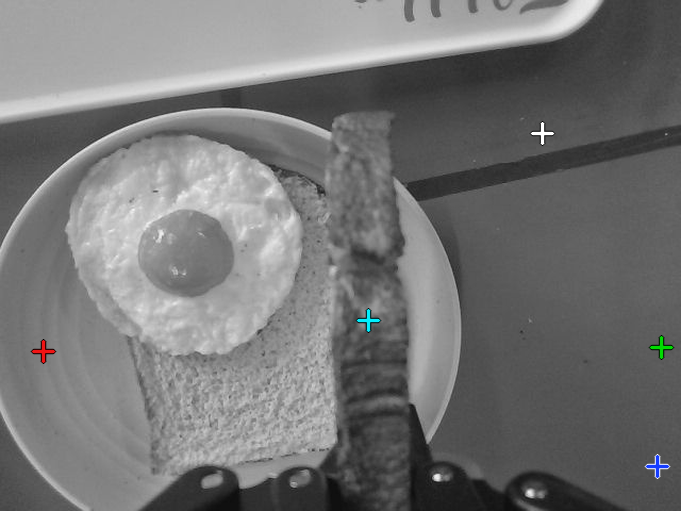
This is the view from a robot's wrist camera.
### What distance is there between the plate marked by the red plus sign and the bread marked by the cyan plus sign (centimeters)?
~17.8cm

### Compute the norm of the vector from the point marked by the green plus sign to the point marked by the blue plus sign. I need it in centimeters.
~7.4cm

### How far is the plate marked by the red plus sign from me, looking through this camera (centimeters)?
~20.9cm

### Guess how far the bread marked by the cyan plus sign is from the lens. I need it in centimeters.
~9.5cm

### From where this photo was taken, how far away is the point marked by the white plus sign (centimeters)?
~23.5cm

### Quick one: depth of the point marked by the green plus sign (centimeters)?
~26.7cm

